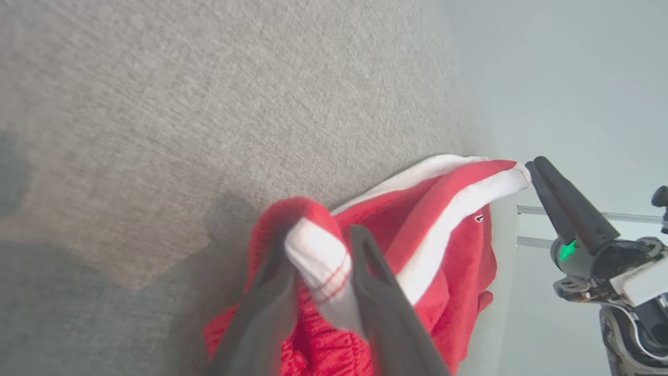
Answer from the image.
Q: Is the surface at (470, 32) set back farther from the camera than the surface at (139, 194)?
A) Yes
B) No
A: A) Yes
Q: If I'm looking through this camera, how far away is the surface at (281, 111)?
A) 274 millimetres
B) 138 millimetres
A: B) 138 millimetres
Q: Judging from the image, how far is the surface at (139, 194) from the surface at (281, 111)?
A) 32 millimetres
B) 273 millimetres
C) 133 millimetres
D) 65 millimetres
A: D) 65 millimetres
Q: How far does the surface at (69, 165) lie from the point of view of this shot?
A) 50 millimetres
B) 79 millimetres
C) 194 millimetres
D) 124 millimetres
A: B) 79 millimetres
